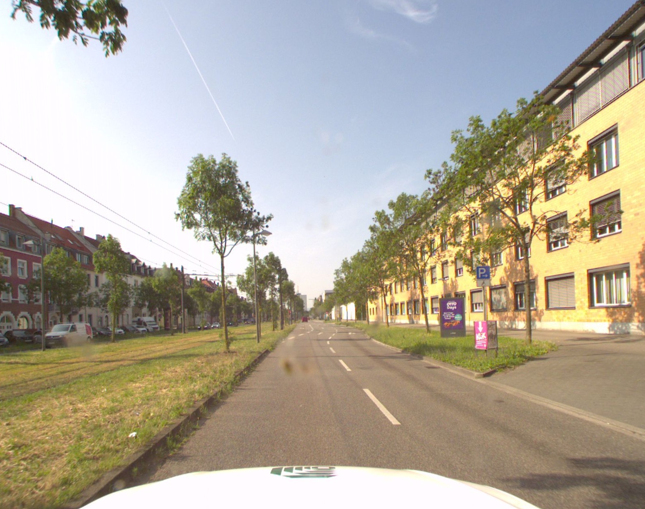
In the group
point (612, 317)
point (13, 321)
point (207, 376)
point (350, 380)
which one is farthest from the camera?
point (13, 321)

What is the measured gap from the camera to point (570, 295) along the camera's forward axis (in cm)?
2393

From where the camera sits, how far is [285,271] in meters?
42.1

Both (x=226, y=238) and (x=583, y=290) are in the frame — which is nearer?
(x=226, y=238)

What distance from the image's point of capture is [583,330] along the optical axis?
2234cm

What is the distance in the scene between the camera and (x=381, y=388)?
27.8 feet

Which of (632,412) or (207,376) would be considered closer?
(632,412)

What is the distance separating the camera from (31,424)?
5.33 meters

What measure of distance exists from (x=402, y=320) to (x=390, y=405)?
56.8 m

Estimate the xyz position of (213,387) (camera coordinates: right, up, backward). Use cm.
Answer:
(-223, -265, -761)

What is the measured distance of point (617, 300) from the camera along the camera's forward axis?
22.5m

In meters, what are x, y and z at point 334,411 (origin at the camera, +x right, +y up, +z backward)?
(0.18, -2.57, -6.29)

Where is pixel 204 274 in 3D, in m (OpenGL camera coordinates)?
(-14.40, -2.46, -47.21)

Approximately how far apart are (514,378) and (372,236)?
21069 mm

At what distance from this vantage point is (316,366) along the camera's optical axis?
1217cm

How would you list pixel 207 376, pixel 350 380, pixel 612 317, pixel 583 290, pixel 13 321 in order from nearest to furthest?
pixel 207 376 < pixel 350 380 < pixel 612 317 < pixel 583 290 < pixel 13 321

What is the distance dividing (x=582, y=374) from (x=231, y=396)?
8194 mm

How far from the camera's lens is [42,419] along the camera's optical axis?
5.56 metres

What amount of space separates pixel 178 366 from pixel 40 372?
17.0ft

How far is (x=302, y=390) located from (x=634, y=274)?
18.5m

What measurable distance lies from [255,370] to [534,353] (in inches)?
365

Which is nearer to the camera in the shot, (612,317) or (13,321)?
(612,317)

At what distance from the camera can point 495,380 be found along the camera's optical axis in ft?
30.8
